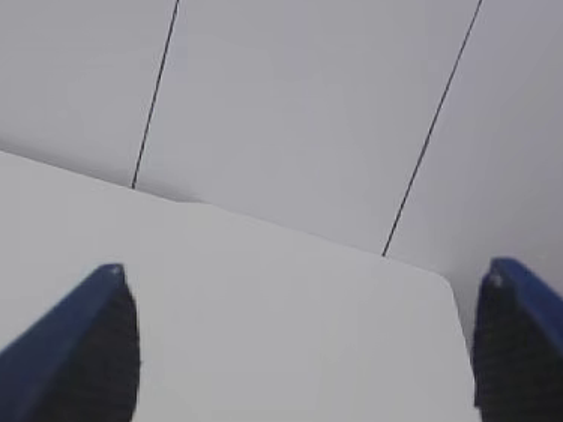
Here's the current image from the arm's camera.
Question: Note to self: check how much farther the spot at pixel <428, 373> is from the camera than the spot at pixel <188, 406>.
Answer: around 15.3 cm

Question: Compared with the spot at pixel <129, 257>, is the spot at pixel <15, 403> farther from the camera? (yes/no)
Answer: no

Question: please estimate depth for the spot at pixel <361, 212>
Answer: around 110.4 cm

